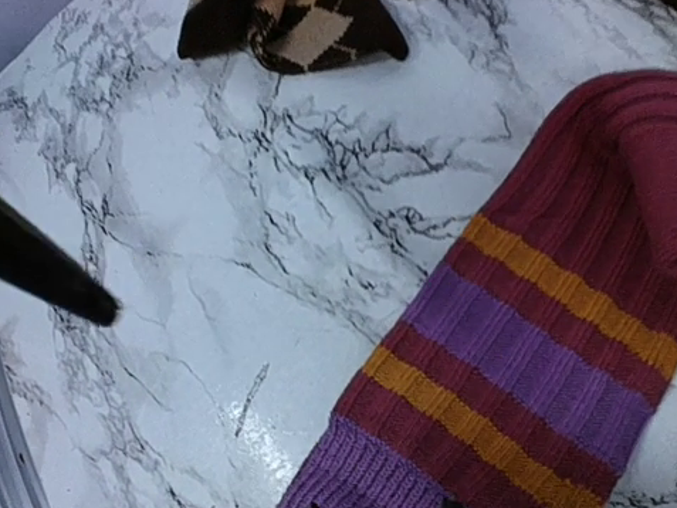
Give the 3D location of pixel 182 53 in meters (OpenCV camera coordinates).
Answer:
(-0.083, -0.105, 0.235)

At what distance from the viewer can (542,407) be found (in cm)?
12.8

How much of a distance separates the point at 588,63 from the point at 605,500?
16.1 cm

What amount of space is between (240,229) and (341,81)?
7.8 cm

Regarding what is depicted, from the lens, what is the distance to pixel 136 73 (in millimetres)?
270

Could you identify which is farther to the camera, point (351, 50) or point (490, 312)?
point (351, 50)

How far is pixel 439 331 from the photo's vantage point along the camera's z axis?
0.148 m

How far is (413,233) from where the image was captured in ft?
0.556

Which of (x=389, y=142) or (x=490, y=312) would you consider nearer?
(x=490, y=312)

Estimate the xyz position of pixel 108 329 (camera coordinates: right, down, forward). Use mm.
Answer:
(-105, 33, 204)

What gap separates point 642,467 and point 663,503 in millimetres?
14

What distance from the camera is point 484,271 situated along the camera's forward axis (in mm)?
148

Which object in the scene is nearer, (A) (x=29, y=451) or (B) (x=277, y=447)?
(B) (x=277, y=447)

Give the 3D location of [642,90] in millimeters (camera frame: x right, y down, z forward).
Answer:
(94, -53, 127)

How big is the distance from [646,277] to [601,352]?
0.029 m

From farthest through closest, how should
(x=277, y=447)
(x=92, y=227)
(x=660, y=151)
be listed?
(x=92, y=227)
(x=277, y=447)
(x=660, y=151)

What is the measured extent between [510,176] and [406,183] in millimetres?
41

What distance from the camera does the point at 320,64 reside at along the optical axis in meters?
0.210

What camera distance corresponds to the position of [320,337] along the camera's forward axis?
16.8 centimetres

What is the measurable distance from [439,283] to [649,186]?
7.2 cm

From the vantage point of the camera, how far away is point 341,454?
14.4 cm

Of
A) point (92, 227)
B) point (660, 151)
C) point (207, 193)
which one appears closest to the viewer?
point (660, 151)

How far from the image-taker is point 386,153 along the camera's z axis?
185mm
